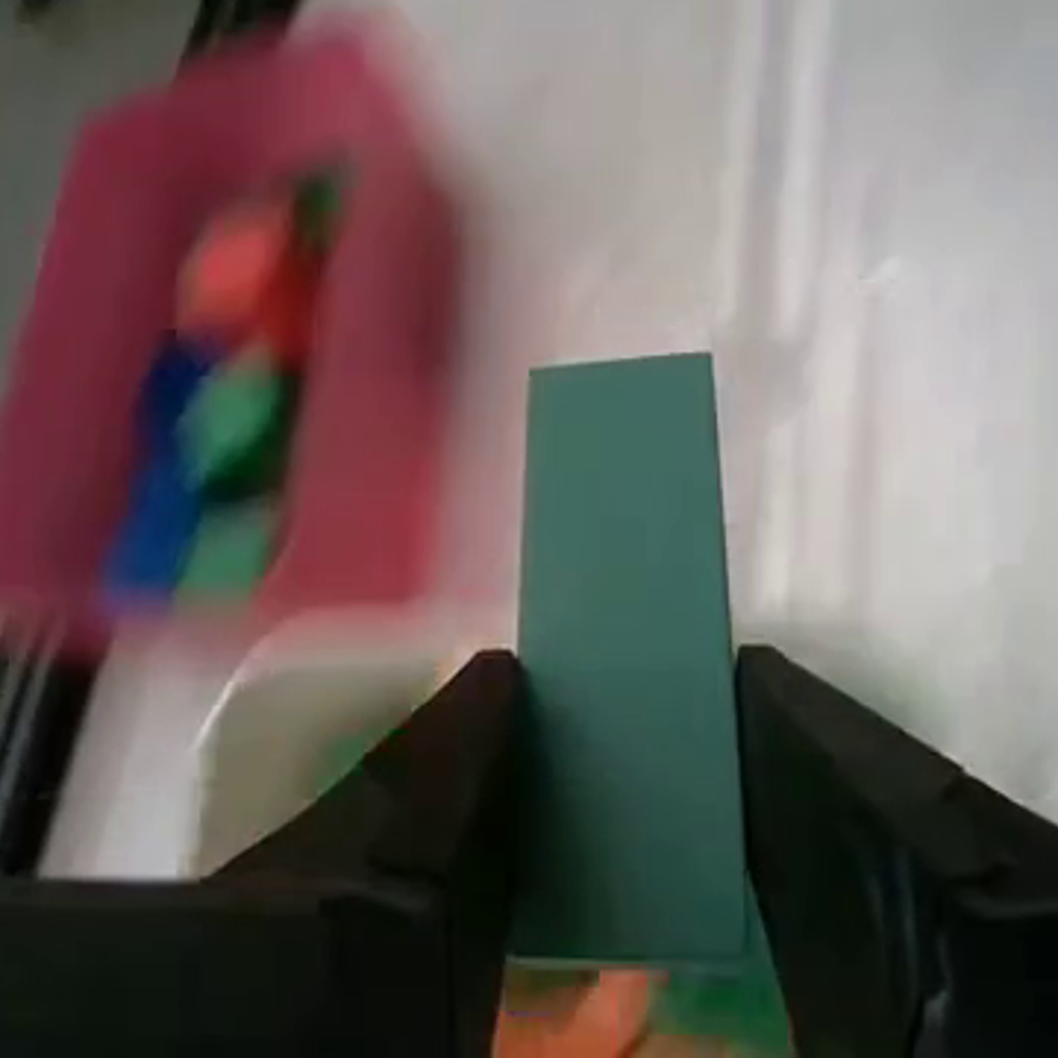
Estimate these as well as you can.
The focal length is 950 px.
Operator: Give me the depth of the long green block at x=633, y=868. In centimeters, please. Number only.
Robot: 9.0
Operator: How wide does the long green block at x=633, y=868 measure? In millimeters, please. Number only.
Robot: 21
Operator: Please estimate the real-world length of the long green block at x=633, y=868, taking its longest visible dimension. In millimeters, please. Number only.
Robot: 67
